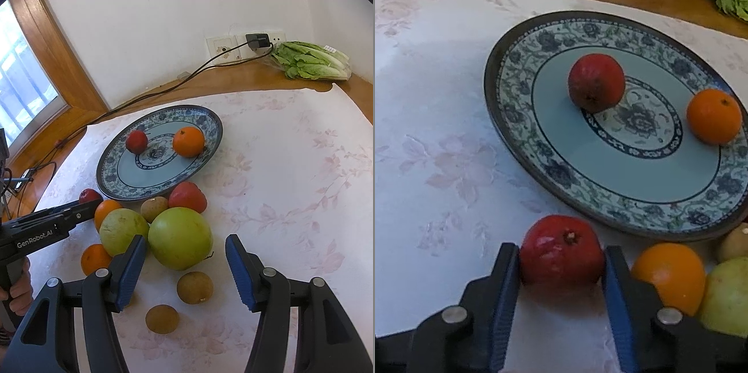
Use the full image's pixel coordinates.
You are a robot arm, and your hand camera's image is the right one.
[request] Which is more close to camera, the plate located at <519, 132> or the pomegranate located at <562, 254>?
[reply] the pomegranate
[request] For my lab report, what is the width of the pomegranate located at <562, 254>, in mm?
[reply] approximately 29 mm
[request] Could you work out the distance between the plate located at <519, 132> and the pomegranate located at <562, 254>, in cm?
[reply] approximately 6.8 cm
